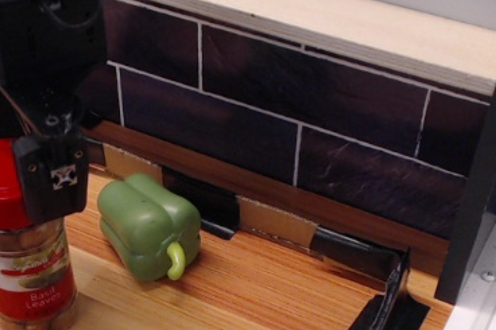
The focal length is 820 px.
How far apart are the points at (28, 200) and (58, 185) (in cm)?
2.1
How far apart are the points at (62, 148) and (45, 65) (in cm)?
3.7
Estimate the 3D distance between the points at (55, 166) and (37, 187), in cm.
1.7
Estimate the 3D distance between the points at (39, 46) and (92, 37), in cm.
2.2
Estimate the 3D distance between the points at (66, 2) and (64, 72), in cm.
3.1
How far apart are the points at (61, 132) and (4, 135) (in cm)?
10.0
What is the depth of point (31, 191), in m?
0.34
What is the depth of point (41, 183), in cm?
34.0
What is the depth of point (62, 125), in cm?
31.7
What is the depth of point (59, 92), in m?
0.33
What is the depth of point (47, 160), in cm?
33.0
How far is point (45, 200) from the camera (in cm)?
36.0
